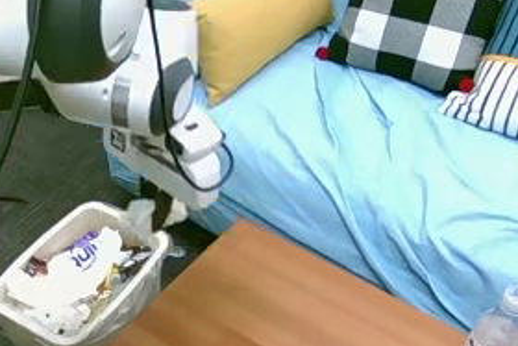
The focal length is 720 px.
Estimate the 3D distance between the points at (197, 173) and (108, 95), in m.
0.172
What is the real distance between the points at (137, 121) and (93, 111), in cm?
5.3
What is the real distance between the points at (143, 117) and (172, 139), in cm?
10.7
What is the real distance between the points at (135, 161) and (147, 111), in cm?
21.7
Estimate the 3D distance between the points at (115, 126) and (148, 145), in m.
0.123
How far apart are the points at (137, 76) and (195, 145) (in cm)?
14.1
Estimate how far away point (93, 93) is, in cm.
80.9
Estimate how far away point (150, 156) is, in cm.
98.8
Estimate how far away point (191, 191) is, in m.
0.955
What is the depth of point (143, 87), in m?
0.795
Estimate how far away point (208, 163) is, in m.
0.932
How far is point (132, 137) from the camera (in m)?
1.004
